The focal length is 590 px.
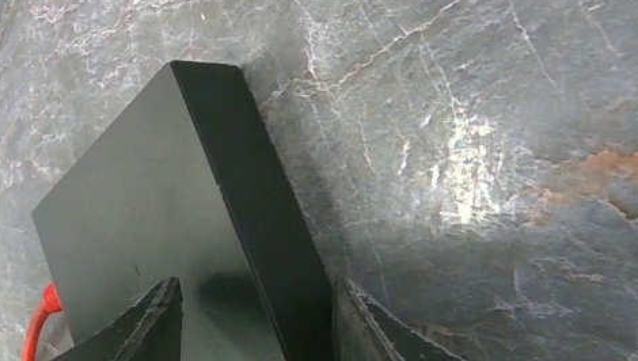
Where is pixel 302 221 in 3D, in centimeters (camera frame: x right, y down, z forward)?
(-0.5, 1.1, 15.7)

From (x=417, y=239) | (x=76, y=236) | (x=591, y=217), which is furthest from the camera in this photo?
(x=76, y=236)

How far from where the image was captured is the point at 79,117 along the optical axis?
22.5 centimetres

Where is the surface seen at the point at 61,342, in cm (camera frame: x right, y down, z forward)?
(-11.8, 7.5, 25.5)

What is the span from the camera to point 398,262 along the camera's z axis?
0.142m

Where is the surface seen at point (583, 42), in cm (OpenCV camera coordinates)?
(4.8, -2.5, 11.5)

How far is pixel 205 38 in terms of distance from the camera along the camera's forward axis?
0.580 feet

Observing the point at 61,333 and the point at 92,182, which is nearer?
the point at 92,182

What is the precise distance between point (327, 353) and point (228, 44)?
0.300ft

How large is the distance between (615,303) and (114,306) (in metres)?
0.136

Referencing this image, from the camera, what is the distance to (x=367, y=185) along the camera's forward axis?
0.146 metres

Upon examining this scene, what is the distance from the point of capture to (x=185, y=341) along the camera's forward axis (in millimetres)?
156

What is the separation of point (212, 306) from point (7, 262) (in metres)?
0.189

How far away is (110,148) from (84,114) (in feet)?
0.201

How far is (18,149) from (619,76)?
245 mm

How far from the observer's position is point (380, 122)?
14.2cm

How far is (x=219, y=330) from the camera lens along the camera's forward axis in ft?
0.479

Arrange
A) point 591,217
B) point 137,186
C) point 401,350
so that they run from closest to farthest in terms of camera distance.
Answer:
point 401,350 → point 591,217 → point 137,186

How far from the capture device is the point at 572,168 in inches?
4.62

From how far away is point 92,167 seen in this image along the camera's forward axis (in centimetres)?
17.9

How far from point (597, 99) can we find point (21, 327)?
0.914 feet

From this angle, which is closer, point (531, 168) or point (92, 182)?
point (531, 168)

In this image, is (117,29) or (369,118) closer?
(369,118)
